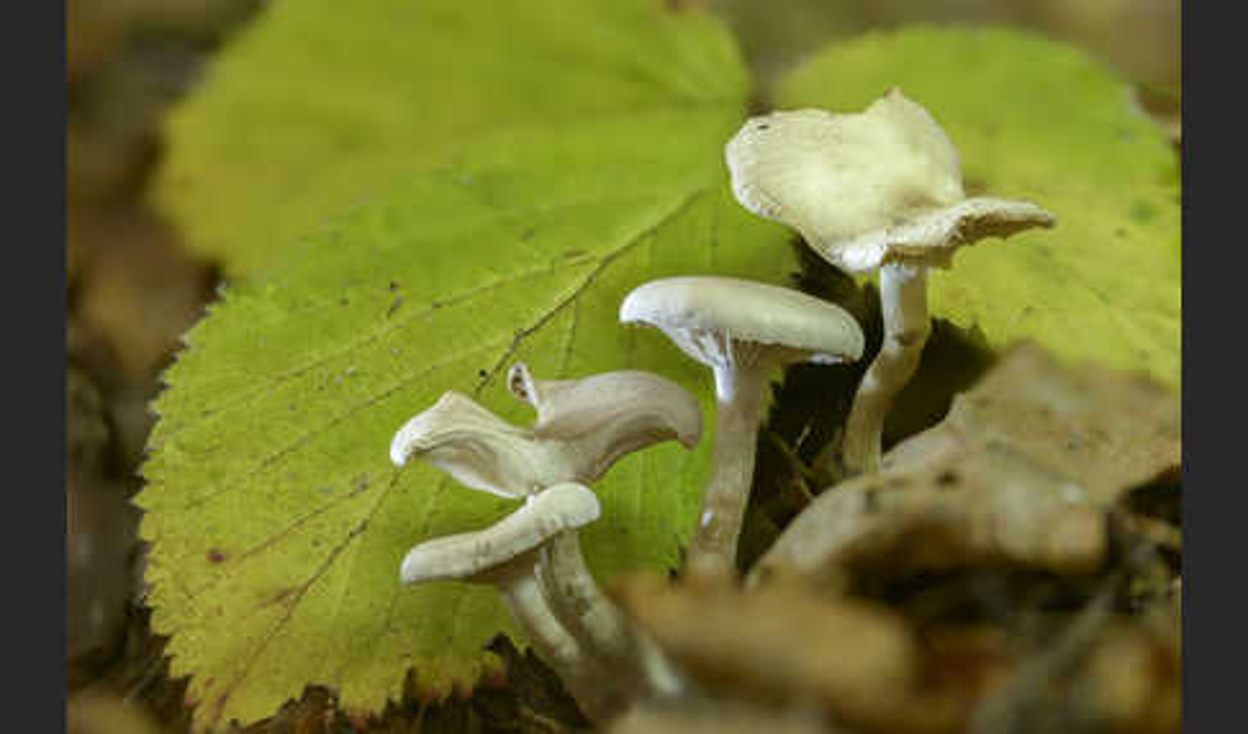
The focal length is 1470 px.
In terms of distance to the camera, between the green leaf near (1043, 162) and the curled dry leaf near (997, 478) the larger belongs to the green leaf.
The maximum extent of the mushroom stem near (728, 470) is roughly 2 centimetres.
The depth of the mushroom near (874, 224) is 14 centimetres.
